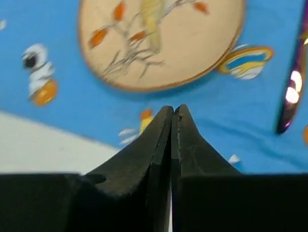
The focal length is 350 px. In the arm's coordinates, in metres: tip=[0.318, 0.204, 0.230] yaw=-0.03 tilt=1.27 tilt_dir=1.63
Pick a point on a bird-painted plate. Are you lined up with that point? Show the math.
Bird-painted plate: at (161, 10)
Spot straight below the gripper: (240, 166)
Offset right in the image ≈ -0.077 m
Offset up in the image ≈ 0.173 m
Image right, in the arm's axes = (cos(yaw), sin(yaw)) = (cos(-0.03), sin(-0.03)) = (1.000, -0.030)
Image up, in the arm's axes = (-sin(yaw), cos(yaw)) = (0.030, 1.000)
Move = offset right × image right + offset up × image up = -0.077 × (1.000, -0.030) + 0.173 × (0.030, 1.000) = (-0.072, 0.175) m
Goal = tip + move = (0.318, 0.204) + (-0.072, 0.175) = (0.246, 0.379) m
Length of the move = √((-0.072)² + 0.175²) = 0.189 m
Lined up (within 0.02 m)? 0.189 ≥ 0.02, so no
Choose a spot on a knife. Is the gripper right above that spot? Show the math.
Knife: at (305, 42)
Spot straight below the gripper: (240, 166)
Offset right in the image ≈ 0.073 m
Offset up in the image ≈ 0.114 m
Image right, in the arm's axes = (cos(yaw), sin(yaw)) = (cos(-0.03), sin(-0.03)) = (1.000, -0.030)
Image up, in the arm's axes = (-sin(yaw), cos(yaw)) = (0.030, 1.000)
Move = offset right × image right + offset up × image up = 0.073 × (1.000, -0.030) + 0.114 × (0.030, 1.000) = (0.076, 0.112) m
Goal = tip + move = (0.318, 0.204) + (0.076, 0.112) = (0.394, 0.316) m
Length of the move = √(0.076² + 0.112²) = 0.135 m
Lined up (within 0.02 m)? 0.135 ≥ 0.02, so no
